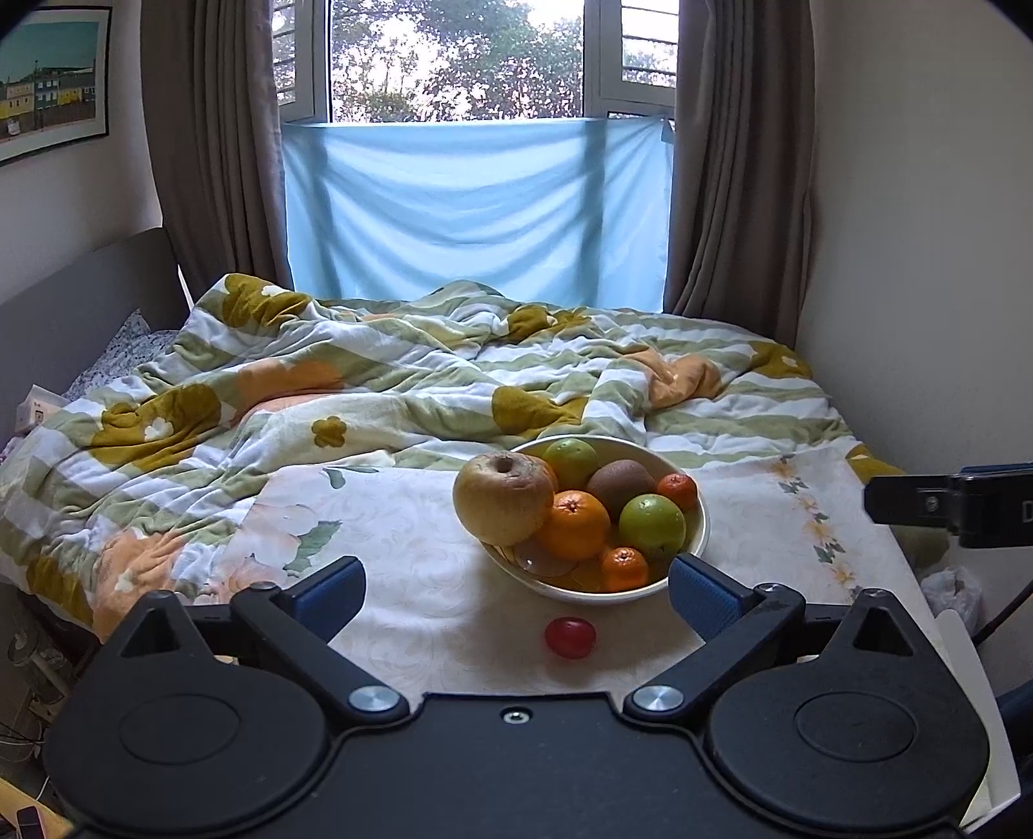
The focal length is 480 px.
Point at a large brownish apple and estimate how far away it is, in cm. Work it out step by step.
Position in the image: (500, 490)
Edge pixels: (453, 499), (552, 499)
Apparent size = 552 − 453 = 99 px
Physical size ≈ 6.7 cm
Distance = focal length × physical size ÷ apparent size = 480 × 6.7 ÷ 99 = 32.5 cm
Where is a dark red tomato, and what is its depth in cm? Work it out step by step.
Position in the image: (568, 636)
Edge pixels: (544, 638), (596, 638)
Apparent size = 596 − 544 = 52 px
Physical size ≈ 3.5 cm
Distance = focal length × physical size ÷ apparent size = 480 × 3.5 ÷ 52 = 32.3 cm
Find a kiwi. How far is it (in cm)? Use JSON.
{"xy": [618, 482], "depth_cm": 39.3}
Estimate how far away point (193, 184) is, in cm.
111.2
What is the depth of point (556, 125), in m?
1.232
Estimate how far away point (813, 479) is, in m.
0.454
